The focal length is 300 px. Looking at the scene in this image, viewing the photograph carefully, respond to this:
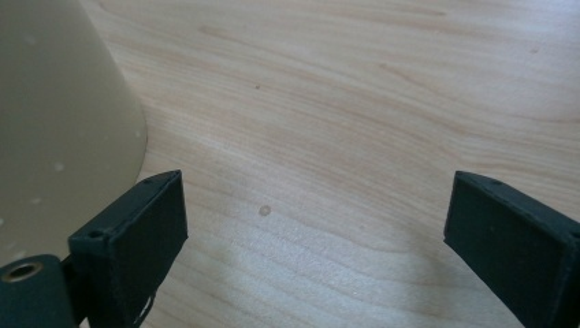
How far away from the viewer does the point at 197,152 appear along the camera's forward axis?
0.140 m

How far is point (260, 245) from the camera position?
11.5 cm

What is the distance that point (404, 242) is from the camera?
4.39 inches

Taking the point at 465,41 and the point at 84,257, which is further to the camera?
the point at 465,41

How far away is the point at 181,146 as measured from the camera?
143mm

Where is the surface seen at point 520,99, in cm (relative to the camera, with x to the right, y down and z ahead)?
(11.2, -3.1, 14.3)

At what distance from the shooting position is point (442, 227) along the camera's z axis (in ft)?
0.373

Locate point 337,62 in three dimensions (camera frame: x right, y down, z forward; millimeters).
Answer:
(27, -57, 165)

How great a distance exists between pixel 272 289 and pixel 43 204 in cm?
8.1

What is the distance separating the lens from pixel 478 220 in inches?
3.01

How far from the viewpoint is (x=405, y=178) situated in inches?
4.93

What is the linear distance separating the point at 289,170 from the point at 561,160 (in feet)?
0.378

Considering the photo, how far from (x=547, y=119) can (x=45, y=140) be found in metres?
0.199

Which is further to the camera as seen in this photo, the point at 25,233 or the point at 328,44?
the point at 328,44

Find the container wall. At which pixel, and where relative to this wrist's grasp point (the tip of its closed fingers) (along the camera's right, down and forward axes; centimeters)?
[62, 116], offset (-8.1, -2.1, -1.9)

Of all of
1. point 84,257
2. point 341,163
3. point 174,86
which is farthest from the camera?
point 174,86

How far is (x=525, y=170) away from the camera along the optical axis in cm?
12.3

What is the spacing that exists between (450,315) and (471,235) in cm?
3.7
